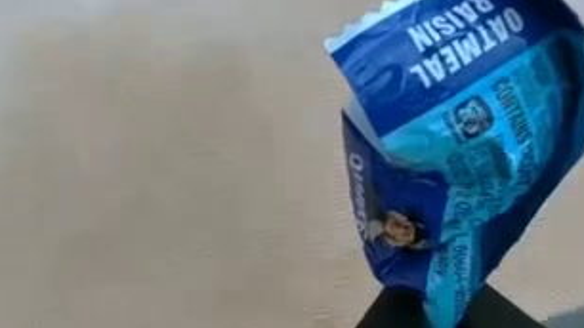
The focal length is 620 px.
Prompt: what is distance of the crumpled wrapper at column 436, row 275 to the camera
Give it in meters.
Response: Around 0.088 meters.

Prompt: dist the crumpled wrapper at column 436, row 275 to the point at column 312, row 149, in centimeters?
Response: Looks like 9.3 centimeters.

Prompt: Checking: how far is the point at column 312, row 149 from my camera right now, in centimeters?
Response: I'd estimate 17.7 centimeters.

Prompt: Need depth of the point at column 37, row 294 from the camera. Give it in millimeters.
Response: It's 162 millimeters away.

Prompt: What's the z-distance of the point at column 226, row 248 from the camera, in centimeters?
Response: 17.5 centimeters or so.

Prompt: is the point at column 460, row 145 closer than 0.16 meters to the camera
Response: yes

